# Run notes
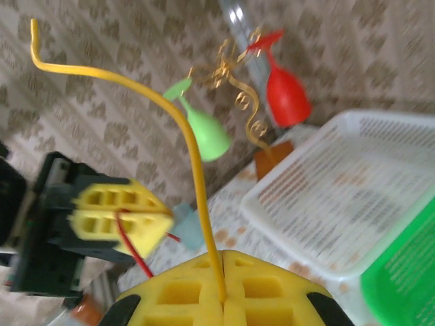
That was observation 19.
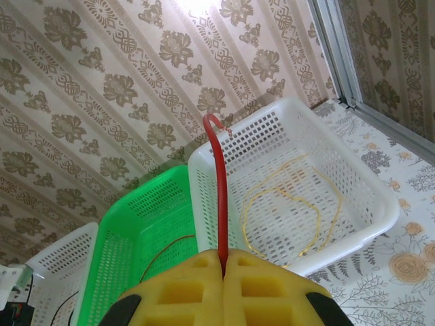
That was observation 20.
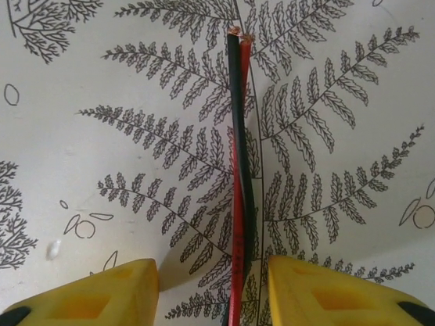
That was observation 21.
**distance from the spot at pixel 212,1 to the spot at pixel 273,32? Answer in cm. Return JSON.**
{"answer_cm": 2.0}

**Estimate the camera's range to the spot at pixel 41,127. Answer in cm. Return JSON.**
{"answer_cm": 8.8}

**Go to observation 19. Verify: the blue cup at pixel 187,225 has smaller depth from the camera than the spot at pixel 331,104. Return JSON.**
{"answer": true}

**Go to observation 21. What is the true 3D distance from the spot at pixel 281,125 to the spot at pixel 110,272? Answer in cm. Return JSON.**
{"answer_cm": 6.3}

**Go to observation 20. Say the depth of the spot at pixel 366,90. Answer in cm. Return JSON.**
{"answer_cm": 58.8}

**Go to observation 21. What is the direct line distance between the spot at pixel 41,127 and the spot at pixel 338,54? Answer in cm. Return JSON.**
{"answer_cm": 9.1}

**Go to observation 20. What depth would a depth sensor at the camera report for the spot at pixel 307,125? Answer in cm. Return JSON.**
{"answer_cm": 48.4}

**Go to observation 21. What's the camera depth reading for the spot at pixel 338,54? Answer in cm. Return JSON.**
{"answer_cm": 9.1}

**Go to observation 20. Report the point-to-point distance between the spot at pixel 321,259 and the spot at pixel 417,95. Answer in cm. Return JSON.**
{"answer_cm": 34.3}

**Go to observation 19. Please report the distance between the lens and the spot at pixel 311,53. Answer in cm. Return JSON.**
{"answer_cm": 65.5}

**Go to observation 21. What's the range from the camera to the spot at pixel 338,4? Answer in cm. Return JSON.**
{"answer_cm": 9.0}

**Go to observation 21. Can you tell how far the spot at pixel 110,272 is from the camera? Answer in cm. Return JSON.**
{"answer_cm": 8.0}

